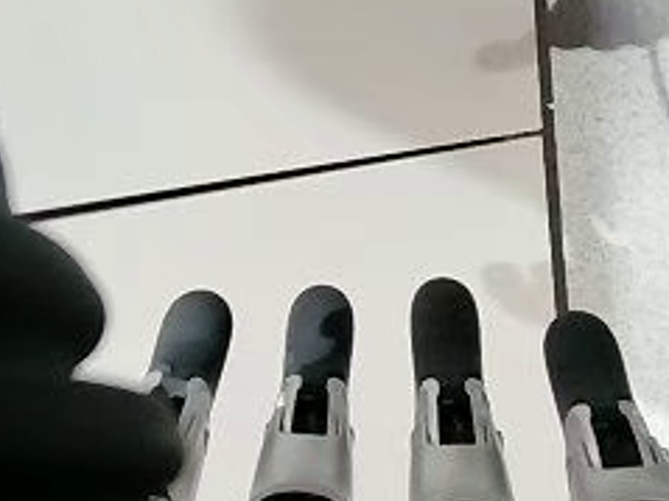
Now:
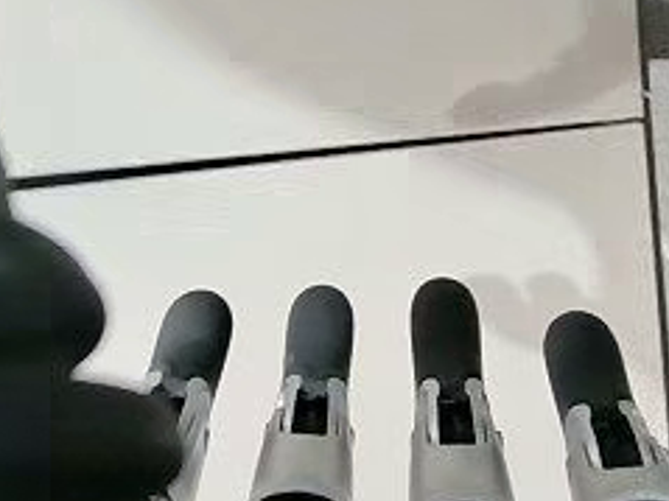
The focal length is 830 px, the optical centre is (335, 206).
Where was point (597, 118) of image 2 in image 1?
[508, 132]
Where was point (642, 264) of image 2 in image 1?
[545, 268]
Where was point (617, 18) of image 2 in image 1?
[520, 32]
